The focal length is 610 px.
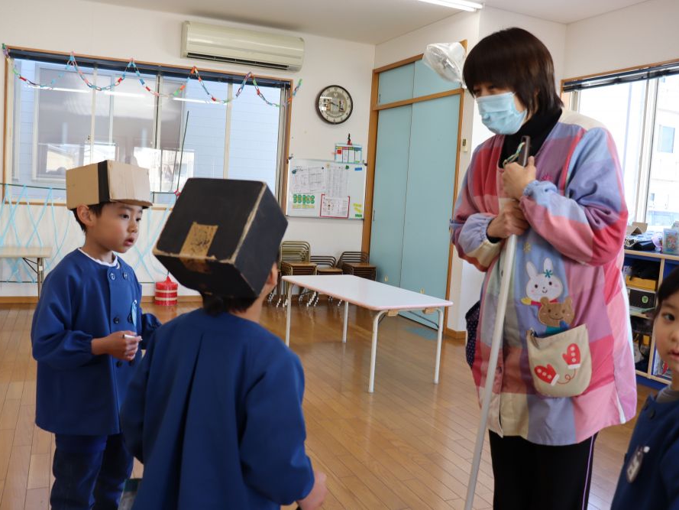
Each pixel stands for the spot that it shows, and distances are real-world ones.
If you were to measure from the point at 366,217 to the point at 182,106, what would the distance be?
2.32 meters

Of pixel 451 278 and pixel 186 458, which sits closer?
pixel 186 458

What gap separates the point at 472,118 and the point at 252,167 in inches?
98.6

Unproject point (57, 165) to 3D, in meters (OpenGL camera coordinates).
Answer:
(-2.71, 0.86, -5.88)

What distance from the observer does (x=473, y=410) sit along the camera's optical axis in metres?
3.52

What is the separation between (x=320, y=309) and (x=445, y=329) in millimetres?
1395

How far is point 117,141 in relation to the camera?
6.04 m

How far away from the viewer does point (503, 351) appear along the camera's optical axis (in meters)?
1.32

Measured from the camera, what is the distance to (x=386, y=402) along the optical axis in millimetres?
3576

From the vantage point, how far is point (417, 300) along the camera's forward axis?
400 centimetres

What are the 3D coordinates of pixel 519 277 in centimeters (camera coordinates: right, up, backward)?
(38, -5, -128)

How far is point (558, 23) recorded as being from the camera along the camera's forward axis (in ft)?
17.7

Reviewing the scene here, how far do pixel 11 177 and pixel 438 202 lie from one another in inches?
157

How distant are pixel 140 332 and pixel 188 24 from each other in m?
4.81

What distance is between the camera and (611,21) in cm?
500

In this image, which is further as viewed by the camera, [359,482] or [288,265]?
[288,265]

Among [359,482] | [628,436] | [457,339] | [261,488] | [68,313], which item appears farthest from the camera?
[457,339]

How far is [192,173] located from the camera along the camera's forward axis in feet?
20.7

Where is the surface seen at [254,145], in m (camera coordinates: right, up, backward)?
(-0.91, 1.17, -6.58)

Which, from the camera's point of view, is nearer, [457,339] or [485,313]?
[485,313]

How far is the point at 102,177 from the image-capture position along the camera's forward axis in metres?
1.66

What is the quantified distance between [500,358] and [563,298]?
194 mm

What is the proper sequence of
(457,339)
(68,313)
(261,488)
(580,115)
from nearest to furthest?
(261,488), (580,115), (68,313), (457,339)
